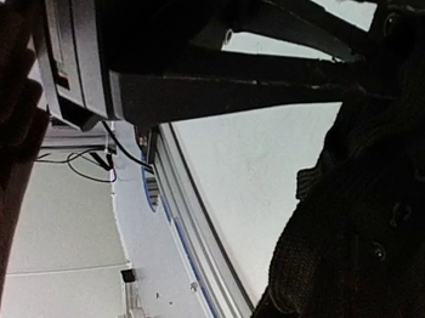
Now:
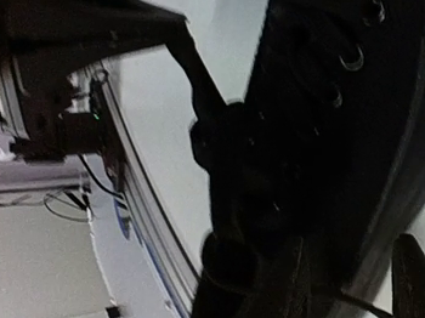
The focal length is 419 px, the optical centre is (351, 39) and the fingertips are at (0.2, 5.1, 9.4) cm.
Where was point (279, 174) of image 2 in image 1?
[384, 216]
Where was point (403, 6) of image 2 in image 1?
out of view
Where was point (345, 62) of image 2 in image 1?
out of view
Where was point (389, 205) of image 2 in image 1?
out of view
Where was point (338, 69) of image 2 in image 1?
out of view
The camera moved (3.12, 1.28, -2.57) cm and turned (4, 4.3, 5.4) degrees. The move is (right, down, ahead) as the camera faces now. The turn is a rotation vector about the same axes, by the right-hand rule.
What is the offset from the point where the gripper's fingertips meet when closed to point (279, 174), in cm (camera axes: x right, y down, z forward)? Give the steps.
In image 1: (384, 216)
Lens distortion: significant, but it mostly cancels in the depth
Without the rotation = (384, 216) rotated by (-4, -4.3, -5.4) degrees = (371, 248)
Shift in x = 371 − 279 = 92 px
Pixels from centre = 371 − 351 = 20 px
Depth = (focal length × move right − pixels from centre × move ahead) / shift = (419 × 3.12 − 20 × (-2.57)) / 92 = (1307.28 − (-51.4)) / 92 = 1358.68 / 92 = 14.8 cm
Right of the camera ≈ -2.7 cm
Down from the camera ≈ 5.0 cm
From the fingertips = (right, down, depth) − fingertips = (-2.7, 5.0, 14.8) − (0.2, 5.1, 9.4) = (-2.9, -0.1, 5.4) cm
Between the fingers? no
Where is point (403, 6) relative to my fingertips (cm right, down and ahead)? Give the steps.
In image 1: out of view, so can't triangulate
Depth by eye ≈ 11.8 cm
Right of the camera = (x − centre x) × depth / focal length = (403 − 351) × 11.8 / 419 = 1.5 cm
Down from the camera = (y − centre y) × depth / focal length = (6 − 39) × 11.8 / 419 = -0.9 cm
From the fingertips = (right, down, depth) − fingertips = (1.5, -0.9, 11.8) − (0.2, 5.1, 9.4) = (1.3, -6.0, 2.4) cm
Between the fingers? no
